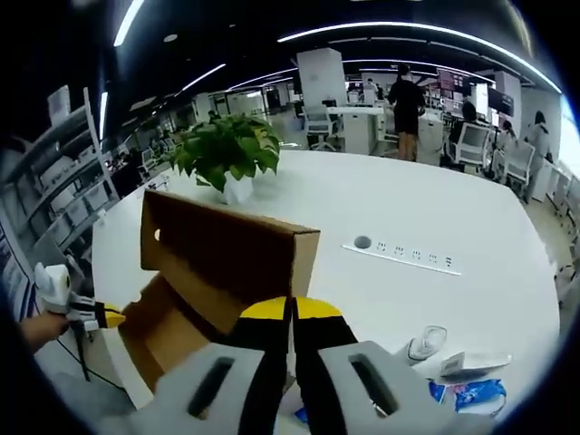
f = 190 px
- Checking: how far is the spot at pixel (226,241) from my camera right now?
[A] 0.19 metres
[B] 0.10 metres
- A
- I need to know which of the spot at pixel (196,141) and the spot at pixel (376,130) is farther from the camera.
[A] the spot at pixel (196,141)
[B] the spot at pixel (376,130)
- B
- I need to know if the spot at pixel (315,218) is closer than 0.4 metres to the camera.
[A] No
[B] Yes
- A
- Check if the spot at pixel (309,130) is closer to camera than the spot at pixel (232,106).
[A] Yes
[B] No
- A
- Roughly how far is the spot at pixel (226,241) from the spot at pixel (280,159) in the actual scene?
[A] 0.43 metres
[B] 0.82 metres
- B
- Estimate the real-world distance between the spot at pixel (196,141) and the spot at pixel (309,130).
[A] 1.46 metres
[B] 2.97 metres
[C] 6.06 metres
- B
- How far from the camera would you say the spot at pixel (280,159) is?
[A] 2.75 metres
[B] 0.95 metres
[C] 4.68 metres
[D] 1.62 metres
- B
- How much distance lies between the spot at pixel (315,218) and the spot at pixel (376,130), point to point?
[A] 2.98 metres
[B] 6.16 metres
[C] 26.35 metres
[D] 12.74 metres
- A
